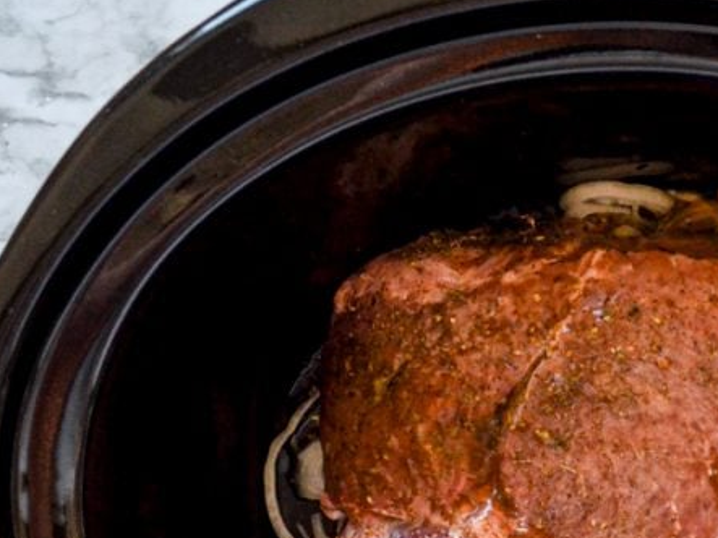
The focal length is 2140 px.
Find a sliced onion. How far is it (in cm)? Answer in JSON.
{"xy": [616, 201], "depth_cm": 55.0}
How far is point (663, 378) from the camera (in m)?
0.52
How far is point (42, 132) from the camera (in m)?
0.57
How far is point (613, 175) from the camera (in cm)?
54.8
